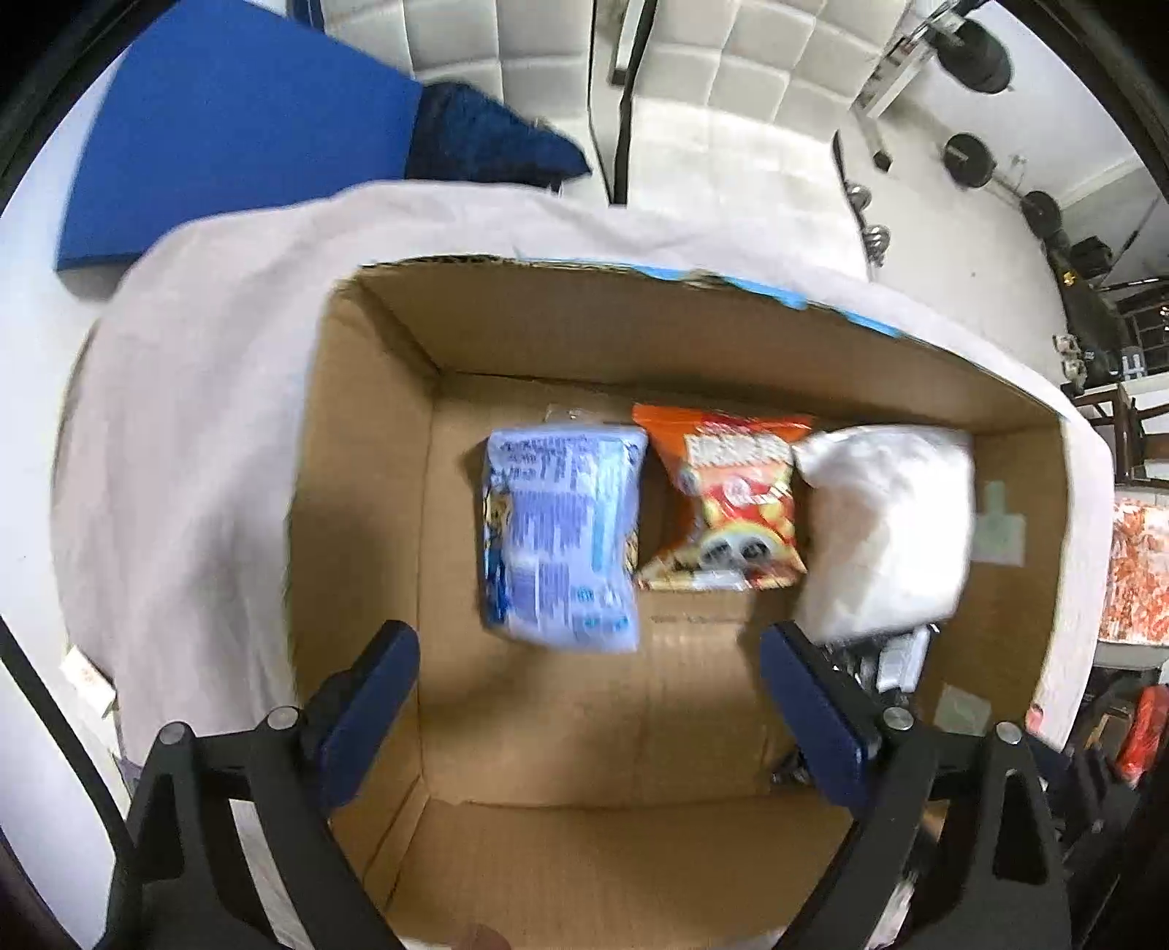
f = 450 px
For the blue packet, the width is 67 mm.
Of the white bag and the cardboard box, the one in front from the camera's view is the white bag.
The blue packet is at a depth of 174 mm.
